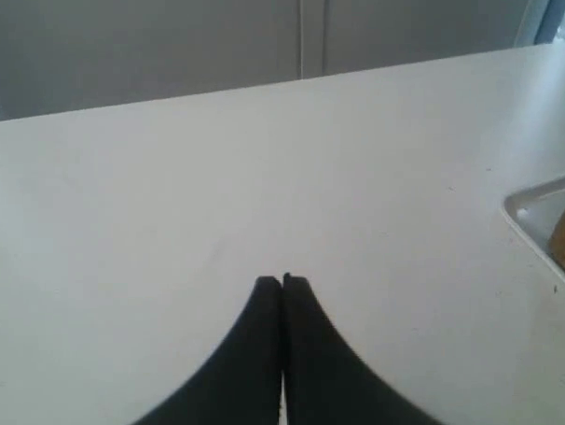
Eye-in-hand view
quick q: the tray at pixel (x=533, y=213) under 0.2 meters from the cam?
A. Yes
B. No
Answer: B
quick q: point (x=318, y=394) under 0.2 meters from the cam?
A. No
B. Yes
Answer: B
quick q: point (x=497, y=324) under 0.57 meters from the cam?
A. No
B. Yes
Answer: B
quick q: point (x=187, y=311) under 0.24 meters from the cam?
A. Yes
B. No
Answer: B
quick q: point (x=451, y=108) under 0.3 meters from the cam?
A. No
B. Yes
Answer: A
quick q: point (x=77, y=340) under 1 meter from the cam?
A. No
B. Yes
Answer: B
